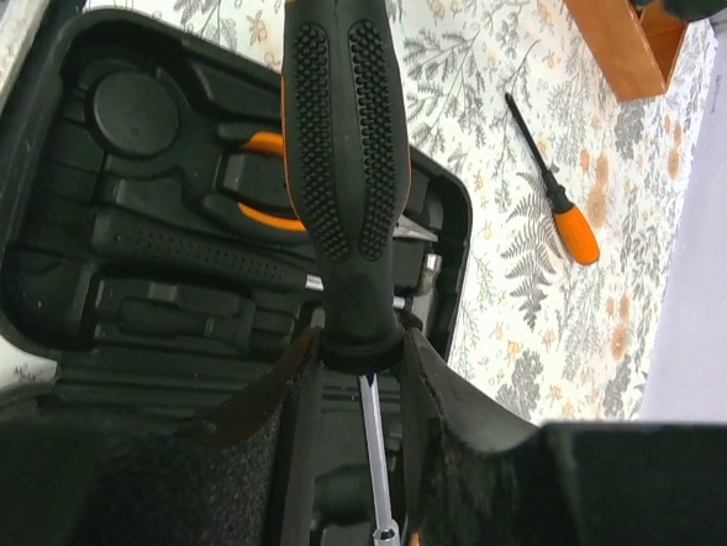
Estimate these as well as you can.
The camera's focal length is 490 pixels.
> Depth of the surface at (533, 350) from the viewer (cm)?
Approximately 45.2 centimetres
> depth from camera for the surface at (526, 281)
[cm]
Approximately 43.6 centimetres
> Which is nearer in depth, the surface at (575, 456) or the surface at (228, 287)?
The surface at (575, 456)
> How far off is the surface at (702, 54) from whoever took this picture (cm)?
Approximately 67.5 centimetres
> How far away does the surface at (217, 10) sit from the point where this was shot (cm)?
Approximately 24.4 centimetres
